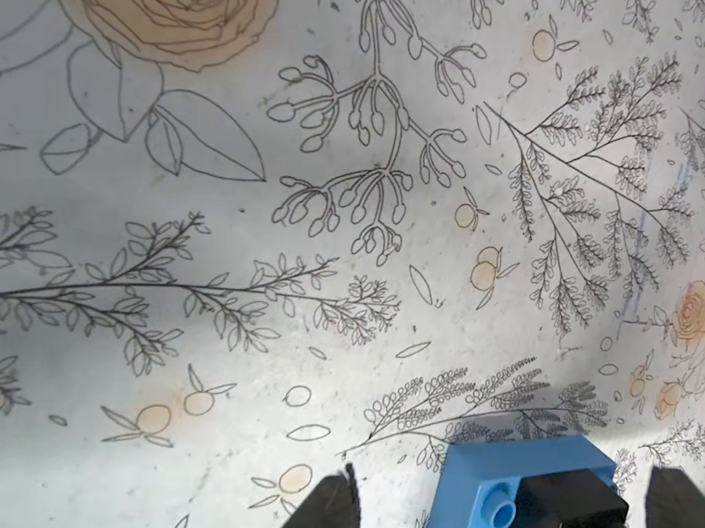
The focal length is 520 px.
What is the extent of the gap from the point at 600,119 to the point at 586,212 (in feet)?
0.101

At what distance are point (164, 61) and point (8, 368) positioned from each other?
0.064m

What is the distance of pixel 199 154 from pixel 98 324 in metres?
0.039

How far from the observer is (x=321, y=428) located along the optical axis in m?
0.155

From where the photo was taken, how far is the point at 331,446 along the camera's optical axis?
0.157 metres

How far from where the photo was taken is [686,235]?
0.626 ft

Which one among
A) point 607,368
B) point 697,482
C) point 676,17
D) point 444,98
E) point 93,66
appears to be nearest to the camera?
point 93,66

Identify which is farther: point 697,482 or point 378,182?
point 697,482

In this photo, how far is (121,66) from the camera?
0.115 metres

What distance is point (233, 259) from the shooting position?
5.24 inches

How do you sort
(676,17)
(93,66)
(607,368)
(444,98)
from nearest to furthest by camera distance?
1. (93,66)
2. (444,98)
3. (676,17)
4. (607,368)

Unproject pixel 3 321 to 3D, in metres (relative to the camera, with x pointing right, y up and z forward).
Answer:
(-0.063, -0.009, 0.123)

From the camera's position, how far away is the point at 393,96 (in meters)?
0.134

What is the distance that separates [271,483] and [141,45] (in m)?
0.105

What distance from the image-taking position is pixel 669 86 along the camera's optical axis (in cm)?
16.6

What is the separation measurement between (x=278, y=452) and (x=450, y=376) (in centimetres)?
5.2

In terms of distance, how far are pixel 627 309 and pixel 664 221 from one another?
0.120 feet

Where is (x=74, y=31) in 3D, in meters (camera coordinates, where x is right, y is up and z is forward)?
(-0.050, 0.042, 0.111)

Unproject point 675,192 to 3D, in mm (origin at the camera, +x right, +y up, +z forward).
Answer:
(128, 26, 181)

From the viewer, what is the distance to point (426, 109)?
13.8 cm

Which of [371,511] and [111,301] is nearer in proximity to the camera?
[111,301]

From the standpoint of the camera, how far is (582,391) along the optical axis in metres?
0.191

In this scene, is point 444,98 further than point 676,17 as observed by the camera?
No
